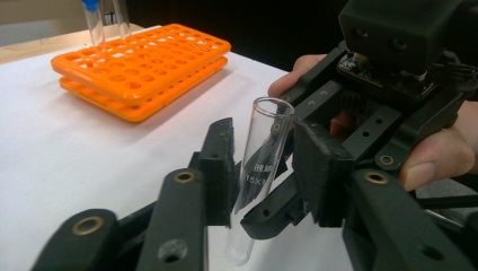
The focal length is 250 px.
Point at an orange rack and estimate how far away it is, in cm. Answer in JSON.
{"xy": [130, 76], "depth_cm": 28.1}
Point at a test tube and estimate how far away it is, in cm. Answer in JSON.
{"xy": [273, 112], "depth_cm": 9.6}
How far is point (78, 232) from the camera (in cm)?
5.5
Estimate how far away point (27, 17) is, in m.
1.309
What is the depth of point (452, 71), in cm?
12.3
